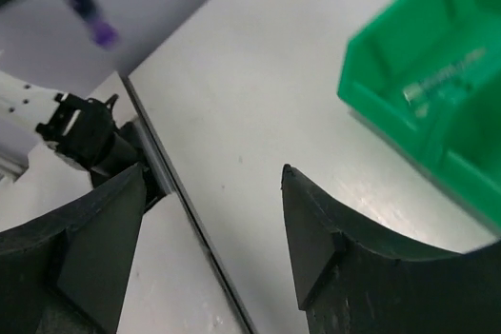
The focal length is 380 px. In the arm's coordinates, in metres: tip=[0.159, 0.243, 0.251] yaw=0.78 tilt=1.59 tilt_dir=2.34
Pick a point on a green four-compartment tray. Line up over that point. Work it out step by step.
Green four-compartment tray: at (432, 72)
Going straight down, the gripper lands at: (379, 313)
Offset right in the picture ≈ 0.114 m
Offset up in the picture ≈ 0.211 m
Picture right, in the arm's axes = (cos(yaw), sin(yaw)) = (cos(0.78), sin(0.78)) = (0.711, 0.703)
Picture up, in the arm's axes = (-sin(yaw), cos(yaw)) = (-0.703, 0.711)
Move = offset right × picture right + offset up × picture up = 0.114 × (0.711, 0.703) + 0.211 × (-0.703, 0.711) = (-0.067, 0.230) m
Target = tip + move = (0.159, 0.243) + (-0.067, 0.230) = (0.092, 0.473) m
Length of the move = √((-0.067)² + 0.230²) = 0.240 m
Lined up before the move (within 0.02 m)? 0.240 ≥ 0.02, so no
